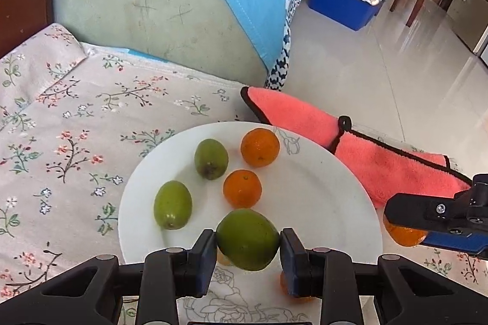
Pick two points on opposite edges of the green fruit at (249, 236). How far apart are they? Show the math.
Real size ≈ 2.4 cm
Endpoints: (228, 258), (267, 219)
Size in pixels = √((267 − 228)² + (258 − 219)²) = 55 px
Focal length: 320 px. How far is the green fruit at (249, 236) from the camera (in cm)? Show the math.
Depth = focal length × real size / size in pixels = 320 × 2.4 / 55 = 14.0 cm
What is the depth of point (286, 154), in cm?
29.3
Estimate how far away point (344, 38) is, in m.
1.449
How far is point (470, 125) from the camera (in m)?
1.252
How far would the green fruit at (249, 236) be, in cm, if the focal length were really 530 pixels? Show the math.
Depth = focal length × real size / size in pixels = 530 × 2.4 / 55 = 23.1 cm
